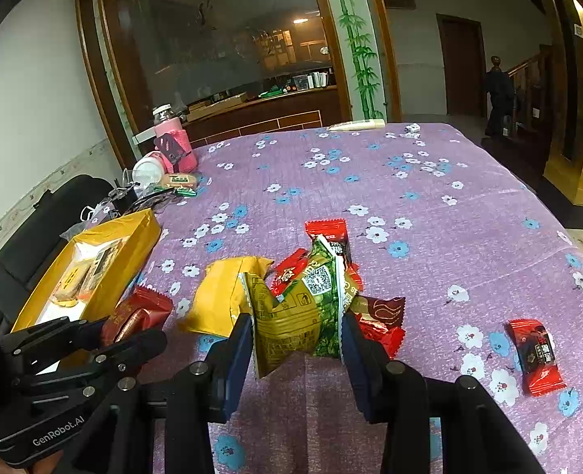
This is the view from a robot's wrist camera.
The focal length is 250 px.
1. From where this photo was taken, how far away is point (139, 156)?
approximately 151.1 cm
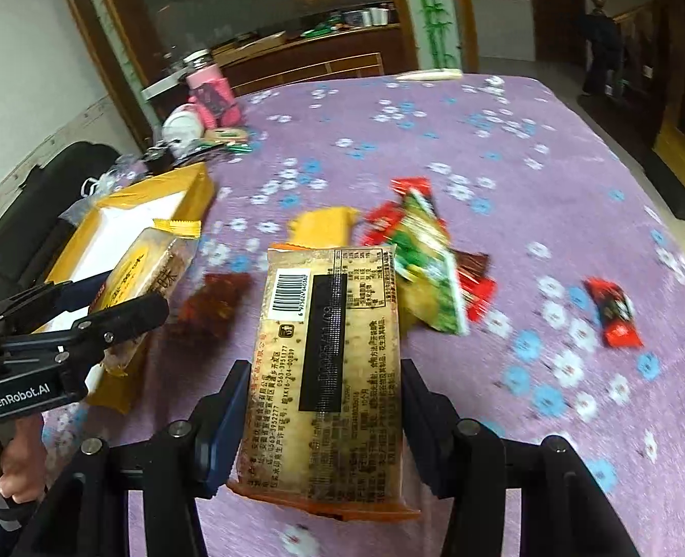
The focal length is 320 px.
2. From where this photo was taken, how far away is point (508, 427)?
approximately 14.9 cm
